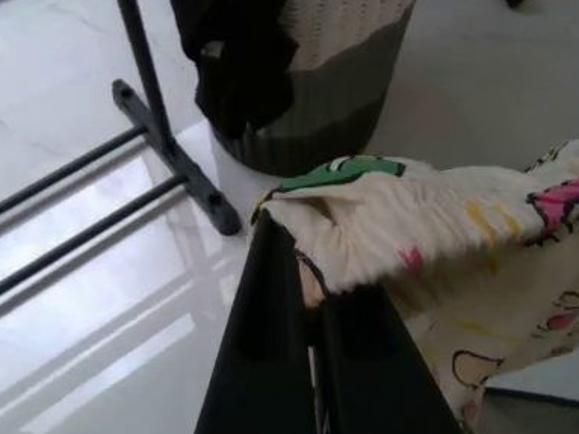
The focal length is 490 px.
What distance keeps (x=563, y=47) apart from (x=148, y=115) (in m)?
0.865

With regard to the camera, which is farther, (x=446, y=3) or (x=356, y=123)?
(x=446, y=3)

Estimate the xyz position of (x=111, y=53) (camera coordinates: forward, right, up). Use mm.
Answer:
(1041, -388, 354)

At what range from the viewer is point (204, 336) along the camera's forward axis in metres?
0.713

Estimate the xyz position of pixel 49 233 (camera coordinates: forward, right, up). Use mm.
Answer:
(799, -406, -29)

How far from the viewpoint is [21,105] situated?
3.131 feet

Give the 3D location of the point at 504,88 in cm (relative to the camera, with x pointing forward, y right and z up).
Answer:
(100.2, 42.0, 25.3)

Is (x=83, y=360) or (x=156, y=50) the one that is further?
(x=156, y=50)

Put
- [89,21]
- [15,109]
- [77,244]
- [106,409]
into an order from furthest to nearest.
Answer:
[89,21] → [15,109] → [77,244] → [106,409]

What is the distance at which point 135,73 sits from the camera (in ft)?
3.319

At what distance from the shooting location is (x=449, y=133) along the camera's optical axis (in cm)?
93.5

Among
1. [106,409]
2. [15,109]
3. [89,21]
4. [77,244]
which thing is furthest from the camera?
[89,21]

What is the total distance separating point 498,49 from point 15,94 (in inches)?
39.56

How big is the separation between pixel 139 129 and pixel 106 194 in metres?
0.139

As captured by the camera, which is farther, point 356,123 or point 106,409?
point 356,123

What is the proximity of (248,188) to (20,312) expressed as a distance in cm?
41.6

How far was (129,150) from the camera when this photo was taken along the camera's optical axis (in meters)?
0.897

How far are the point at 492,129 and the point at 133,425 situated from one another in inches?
31.24

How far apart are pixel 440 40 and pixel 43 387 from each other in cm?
99.6

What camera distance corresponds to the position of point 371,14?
0.577 meters

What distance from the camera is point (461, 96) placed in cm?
98.7

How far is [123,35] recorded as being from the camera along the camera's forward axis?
42.32 inches

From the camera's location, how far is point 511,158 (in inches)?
35.68
